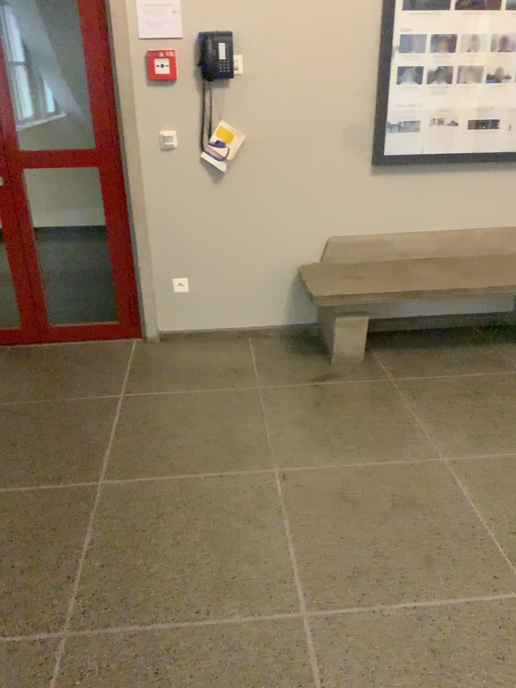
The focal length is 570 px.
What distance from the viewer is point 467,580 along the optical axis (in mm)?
1767

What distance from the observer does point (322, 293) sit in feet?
9.62

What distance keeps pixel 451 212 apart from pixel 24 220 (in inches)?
95.3

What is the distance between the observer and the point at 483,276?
9.92 ft

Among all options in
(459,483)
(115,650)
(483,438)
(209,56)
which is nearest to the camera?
(115,650)

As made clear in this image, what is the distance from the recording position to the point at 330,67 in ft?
9.58

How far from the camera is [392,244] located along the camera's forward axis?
329 centimetres

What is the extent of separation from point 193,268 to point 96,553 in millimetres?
1804

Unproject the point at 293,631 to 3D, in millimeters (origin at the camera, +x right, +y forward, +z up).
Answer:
(102, 1620, -835)

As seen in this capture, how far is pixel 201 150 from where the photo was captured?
3.02 metres

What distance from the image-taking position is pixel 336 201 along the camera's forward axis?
321 cm

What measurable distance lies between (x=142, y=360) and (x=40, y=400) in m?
0.60

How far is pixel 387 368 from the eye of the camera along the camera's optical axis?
3088 millimetres

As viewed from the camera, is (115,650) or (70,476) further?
(70,476)

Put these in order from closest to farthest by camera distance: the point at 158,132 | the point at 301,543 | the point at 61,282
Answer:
the point at 301,543 → the point at 158,132 → the point at 61,282

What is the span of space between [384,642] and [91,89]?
2.77 m

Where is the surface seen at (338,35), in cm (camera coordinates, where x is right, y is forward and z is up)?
(41, 287, 151)

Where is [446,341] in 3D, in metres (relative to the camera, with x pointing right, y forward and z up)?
(1.11, 3.37, -0.03)

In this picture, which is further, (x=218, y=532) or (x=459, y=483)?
(x=459, y=483)

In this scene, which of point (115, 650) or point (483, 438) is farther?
point (483, 438)

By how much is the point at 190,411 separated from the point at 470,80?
2.23 meters

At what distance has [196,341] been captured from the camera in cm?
342

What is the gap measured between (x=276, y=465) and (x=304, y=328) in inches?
52.5
